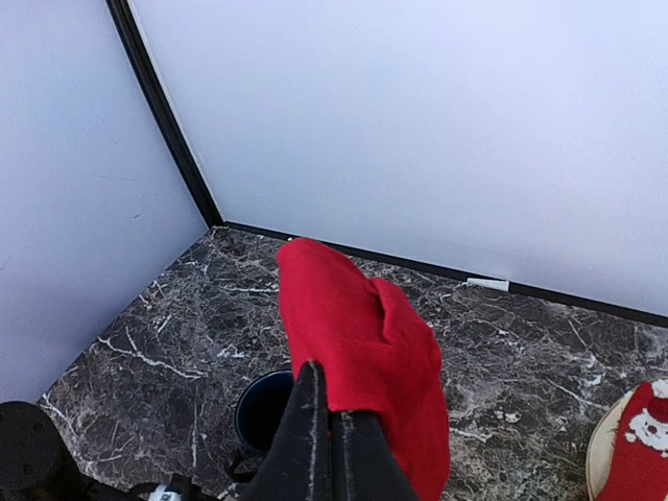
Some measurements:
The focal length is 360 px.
**Which is farther away in this picture, pixel column 597, row 324 or pixel column 353, row 290?**
That would be pixel column 597, row 324.

**What's the z-distance of pixel column 113, row 296 from the camera?**
It's roughly 25.5 in from the lens.

**Estimate the depth separation of pixel column 228, row 279 relative to pixel column 567, row 108.**
12.7 in.

**Could you estimate how far pixel column 402, row 80 is from the camera?**
Somewhere near 14.6 in.

**In this picture, how far from the camera is pixel column 34, row 433?**
About 5.2 in from the camera.

